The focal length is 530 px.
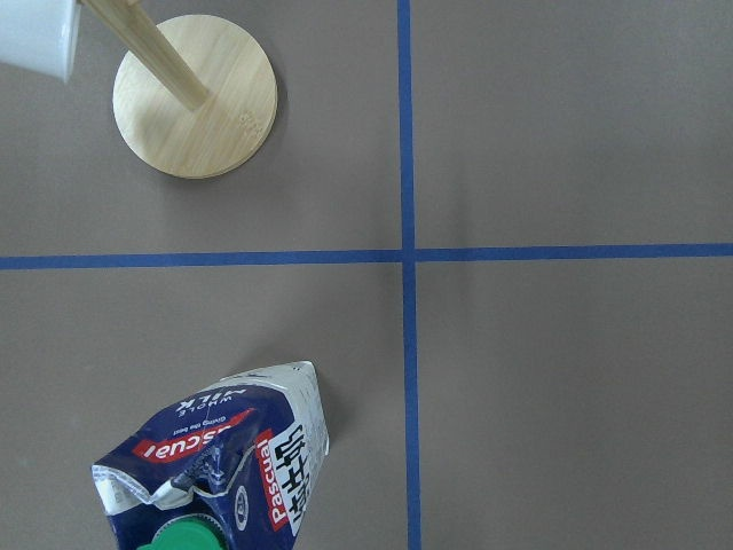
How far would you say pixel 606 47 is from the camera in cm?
41.4

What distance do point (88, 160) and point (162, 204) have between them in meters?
0.069

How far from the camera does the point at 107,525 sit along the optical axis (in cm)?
40.9

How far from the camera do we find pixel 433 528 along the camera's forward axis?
0.403 meters

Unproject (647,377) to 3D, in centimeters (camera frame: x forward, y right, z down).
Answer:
(40.3, 21.3, 7.6)

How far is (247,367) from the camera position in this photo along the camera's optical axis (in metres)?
0.412

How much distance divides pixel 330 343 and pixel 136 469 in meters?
0.203

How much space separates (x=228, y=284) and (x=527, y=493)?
0.279 metres

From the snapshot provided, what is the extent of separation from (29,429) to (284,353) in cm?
20.8

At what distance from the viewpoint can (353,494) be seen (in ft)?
1.331

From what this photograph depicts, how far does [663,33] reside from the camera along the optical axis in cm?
41.3

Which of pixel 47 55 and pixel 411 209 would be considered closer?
pixel 47 55

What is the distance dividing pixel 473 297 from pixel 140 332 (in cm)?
26.0

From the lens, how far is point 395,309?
16.15 inches

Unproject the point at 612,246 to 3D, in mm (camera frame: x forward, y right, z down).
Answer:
(408, 188, -23)

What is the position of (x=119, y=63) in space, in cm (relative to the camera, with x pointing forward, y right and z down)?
(42.5, -19.7, -17.1)

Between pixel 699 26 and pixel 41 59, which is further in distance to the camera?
pixel 699 26

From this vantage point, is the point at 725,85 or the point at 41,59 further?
the point at 725,85

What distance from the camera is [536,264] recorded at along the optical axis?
409mm

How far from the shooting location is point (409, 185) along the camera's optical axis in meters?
0.414

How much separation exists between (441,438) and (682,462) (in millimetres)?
182
